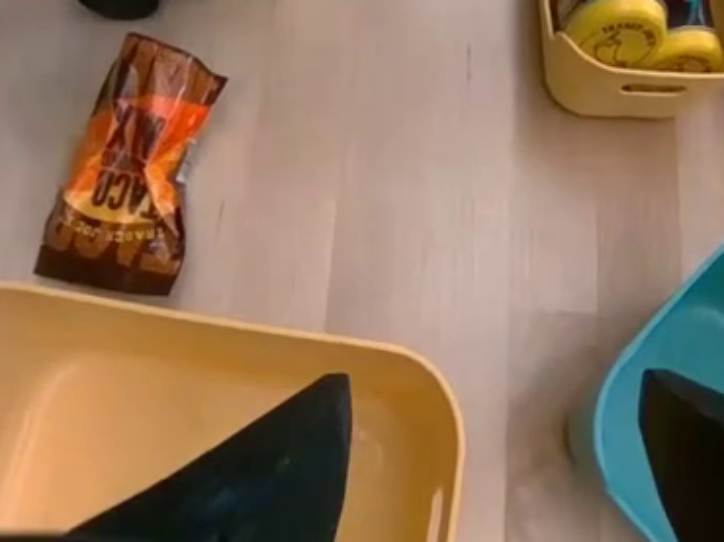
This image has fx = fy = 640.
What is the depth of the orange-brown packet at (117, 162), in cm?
30.6
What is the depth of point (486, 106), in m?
0.36
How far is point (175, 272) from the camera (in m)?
0.30
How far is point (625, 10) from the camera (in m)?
0.29
